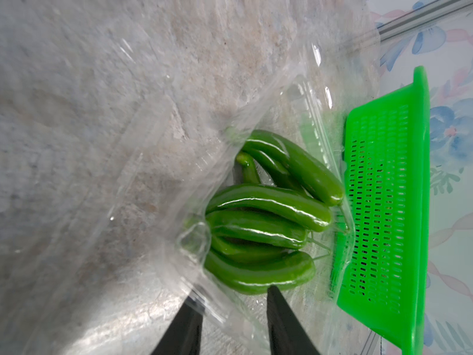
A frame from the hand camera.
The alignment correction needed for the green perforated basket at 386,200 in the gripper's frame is 19cm right and 5cm down.
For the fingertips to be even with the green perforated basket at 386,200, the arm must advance 15cm.
